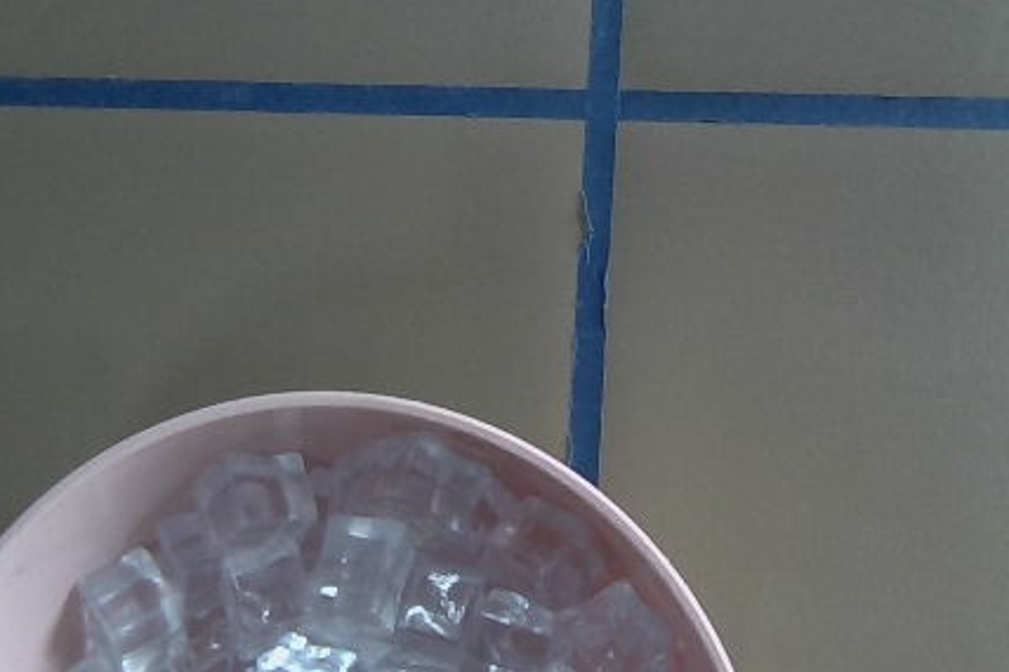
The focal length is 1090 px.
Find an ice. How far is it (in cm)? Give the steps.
Location: (133, 607)
Opposite edges: (104, 568), (160, 663)
Span in the image = √((160 − 104)² + (663 − 568)²) = 110 px
Real span ≈ 3.0 cm
Distance from the camera = focal length × real span / span in the image = 1090 × 3.0 / 110 = 29.7 cm
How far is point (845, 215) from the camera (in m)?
0.343
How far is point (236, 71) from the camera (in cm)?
36.3
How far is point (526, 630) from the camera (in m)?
0.288
